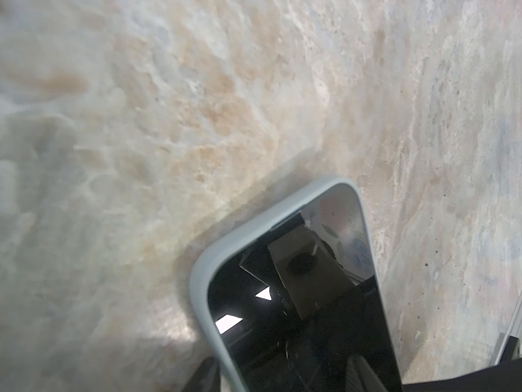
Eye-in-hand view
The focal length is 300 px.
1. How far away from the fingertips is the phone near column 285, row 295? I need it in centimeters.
roughly 2 centimeters
